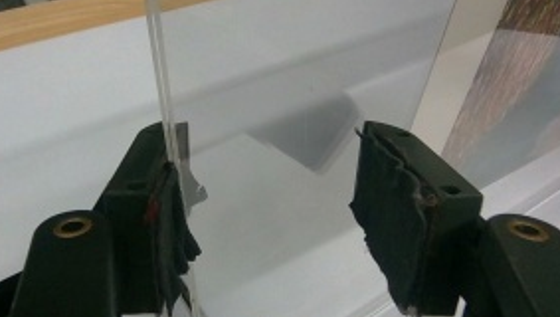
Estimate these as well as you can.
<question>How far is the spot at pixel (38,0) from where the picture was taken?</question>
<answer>1.212 metres</answer>
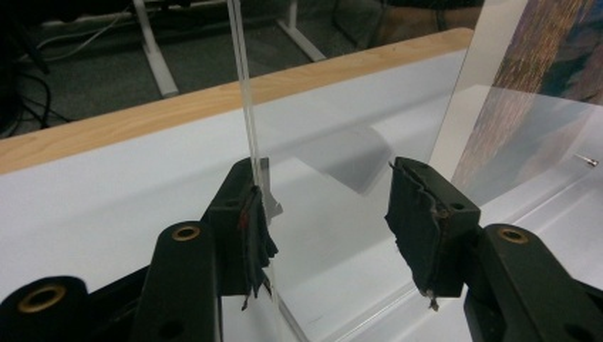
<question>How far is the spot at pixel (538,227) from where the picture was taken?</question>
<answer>0.263 metres</answer>
